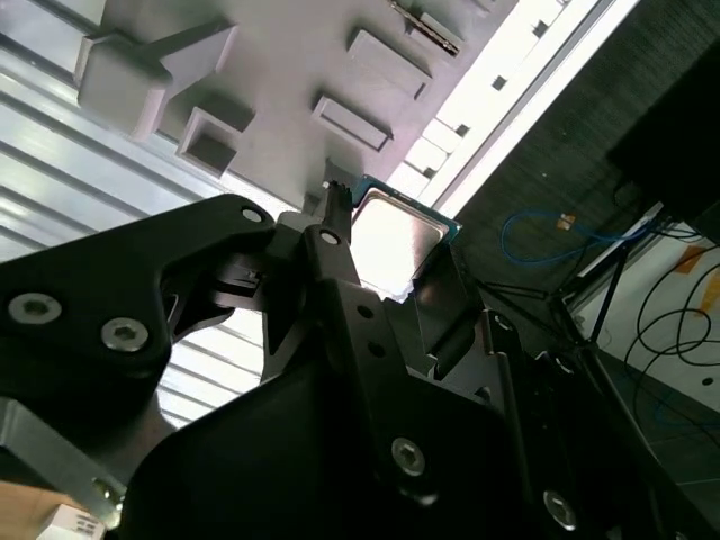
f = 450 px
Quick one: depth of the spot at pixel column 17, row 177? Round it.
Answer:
35 centimetres.
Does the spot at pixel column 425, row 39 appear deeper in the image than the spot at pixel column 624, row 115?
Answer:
No.
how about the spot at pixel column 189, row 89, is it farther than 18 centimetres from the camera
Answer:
Yes.
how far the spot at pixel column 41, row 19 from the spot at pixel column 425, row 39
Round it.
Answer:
25 centimetres.
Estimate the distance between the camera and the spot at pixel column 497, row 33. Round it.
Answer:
29 centimetres.
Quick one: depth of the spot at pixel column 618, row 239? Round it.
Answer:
108 centimetres.
